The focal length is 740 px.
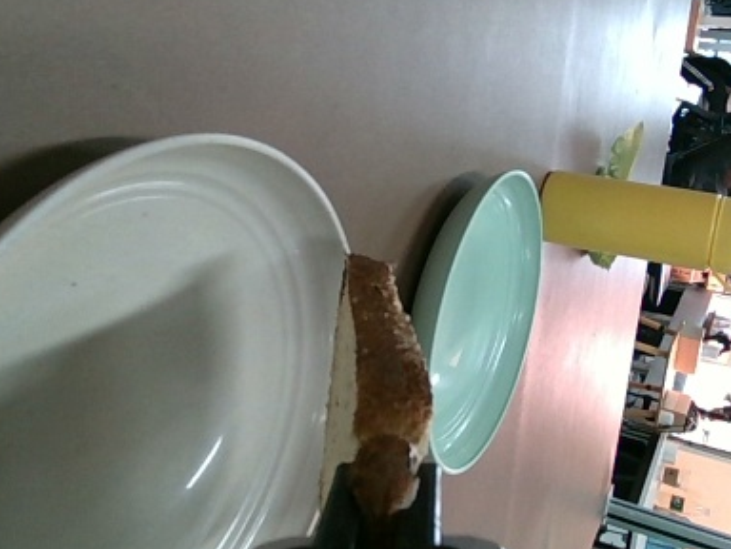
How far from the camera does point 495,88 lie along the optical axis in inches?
19.05

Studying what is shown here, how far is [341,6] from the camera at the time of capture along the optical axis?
30.6 cm

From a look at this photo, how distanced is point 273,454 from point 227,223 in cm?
11.1

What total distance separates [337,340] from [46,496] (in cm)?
9.1

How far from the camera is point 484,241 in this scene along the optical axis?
1.678 ft

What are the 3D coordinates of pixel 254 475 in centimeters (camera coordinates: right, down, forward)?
(-4.5, 8.1, 31.2)

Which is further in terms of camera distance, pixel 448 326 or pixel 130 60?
pixel 448 326

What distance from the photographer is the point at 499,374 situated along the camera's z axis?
57.8 cm

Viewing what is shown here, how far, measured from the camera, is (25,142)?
0.638 feet

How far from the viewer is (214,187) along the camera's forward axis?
0.248 metres

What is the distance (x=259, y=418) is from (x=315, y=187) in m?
0.098

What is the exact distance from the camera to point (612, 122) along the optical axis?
852 millimetres

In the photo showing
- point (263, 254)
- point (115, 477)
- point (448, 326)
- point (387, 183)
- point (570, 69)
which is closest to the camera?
point (115, 477)

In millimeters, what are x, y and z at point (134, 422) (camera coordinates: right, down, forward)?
(-72, 46, 243)

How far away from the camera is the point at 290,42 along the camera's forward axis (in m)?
0.280

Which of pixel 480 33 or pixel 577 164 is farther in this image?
pixel 577 164

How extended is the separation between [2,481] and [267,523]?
0.461 ft
